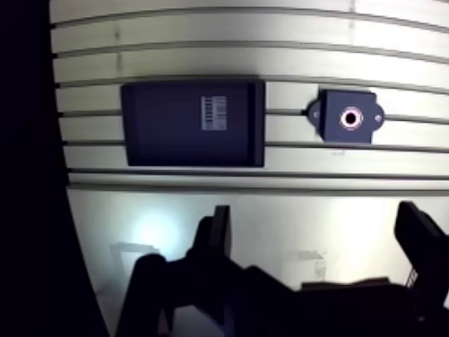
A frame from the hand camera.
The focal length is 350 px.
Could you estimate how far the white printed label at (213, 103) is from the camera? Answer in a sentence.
The white printed label at (213, 103) appears at a camera distance of 491 millimetres.
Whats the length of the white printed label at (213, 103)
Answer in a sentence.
In real life, the white printed label at (213, 103) is about 51 millimetres long.
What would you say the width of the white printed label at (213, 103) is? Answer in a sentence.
The white printed label at (213, 103) has a width of 36 millimetres.
